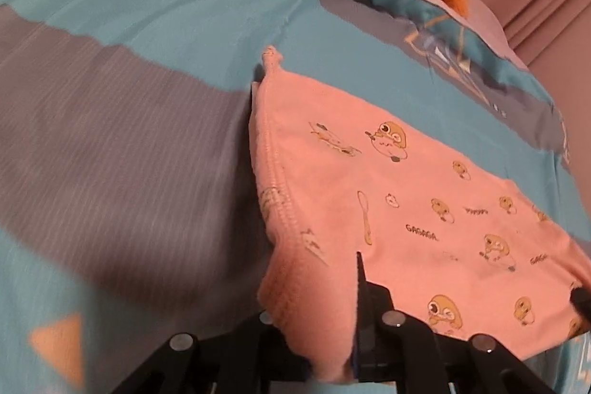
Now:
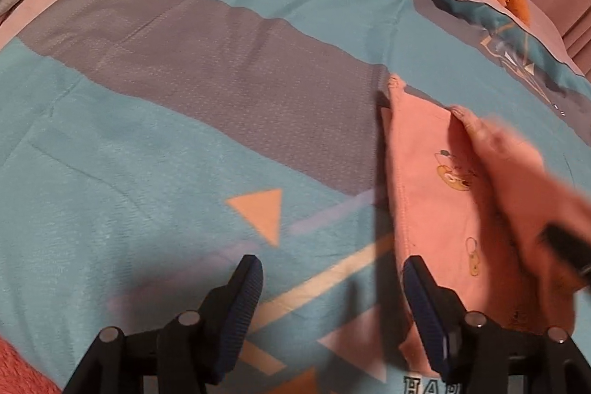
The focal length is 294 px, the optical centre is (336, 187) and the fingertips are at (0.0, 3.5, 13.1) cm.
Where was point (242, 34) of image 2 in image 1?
[70, 77]
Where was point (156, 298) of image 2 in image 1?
out of view
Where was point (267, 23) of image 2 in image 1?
[104, 54]
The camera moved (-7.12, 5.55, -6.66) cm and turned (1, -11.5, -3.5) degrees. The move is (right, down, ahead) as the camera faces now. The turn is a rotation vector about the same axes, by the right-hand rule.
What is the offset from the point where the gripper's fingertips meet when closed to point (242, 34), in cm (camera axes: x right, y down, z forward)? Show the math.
Same point in image 1: (70, 77)
Lens distortion: too large to triangulate
Depth ≈ 24.0 cm
Right of the camera ≈ -8.9 cm
Down from the camera ≈ -14.4 cm
From the fingertips = (right, down, depth) − fingertips = (-8.9, -14.4, 24.0) − (0.0, 3.5, 13.1) = (-8.9, -17.9, 10.9) cm
Between the fingers? no
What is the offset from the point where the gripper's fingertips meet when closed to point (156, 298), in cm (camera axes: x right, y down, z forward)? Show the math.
Same point in image 1: out of view, so can't triangulate
Depth ≈ 11.8 cm
Right of the camera ≈ -8.9 cm
Down from the camera ≈ 5.5 cm
From the fingertips = (right, down, depth) − fingertips = (-8.9, 5.5, 11.8) − (0.0, 3.5, 13.1) = (-8.9, 2.0, -1.3) cm
Between the fingers? no
